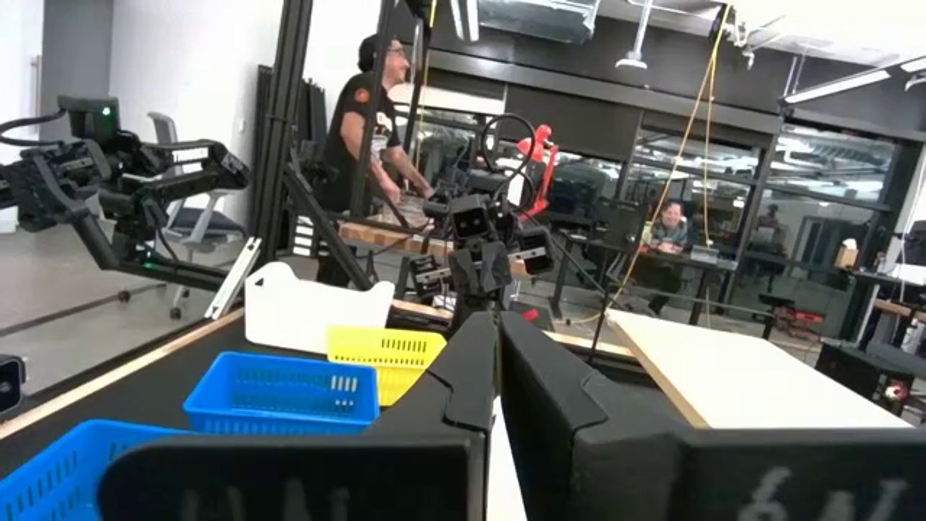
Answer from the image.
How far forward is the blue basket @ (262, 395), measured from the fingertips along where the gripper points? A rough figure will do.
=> 28 centimeters
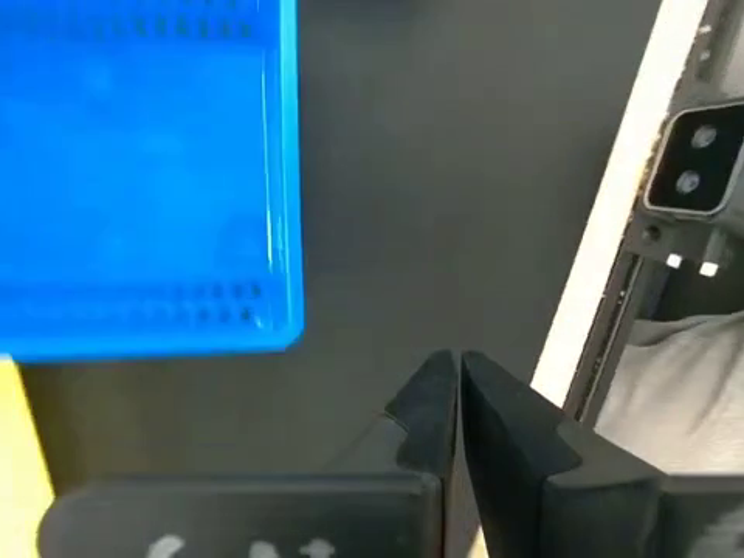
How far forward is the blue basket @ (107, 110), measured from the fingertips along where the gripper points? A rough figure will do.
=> 10 centimeters
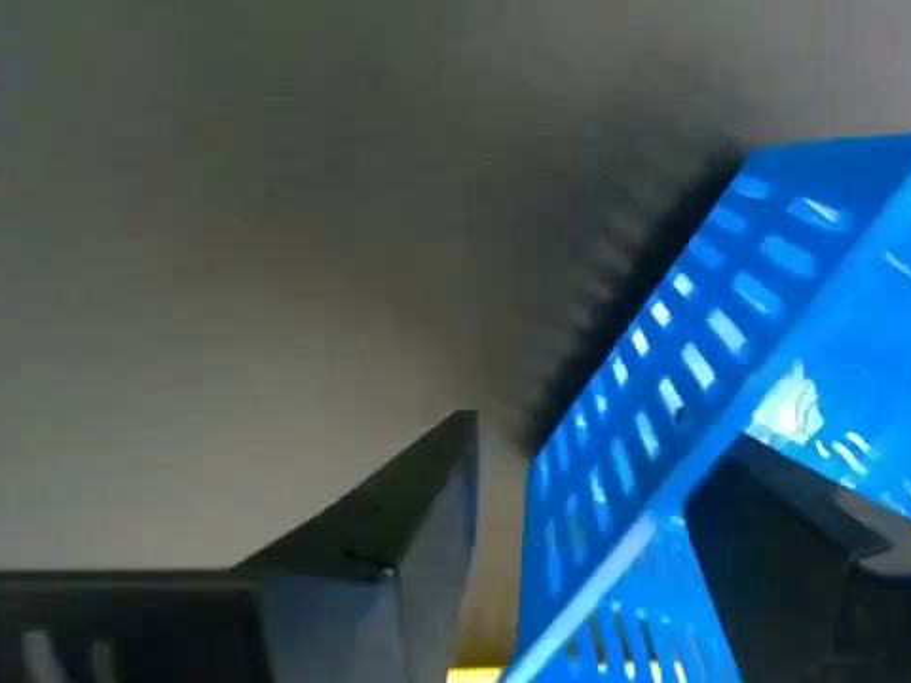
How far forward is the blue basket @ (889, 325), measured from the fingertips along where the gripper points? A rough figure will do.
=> 5 centimeters
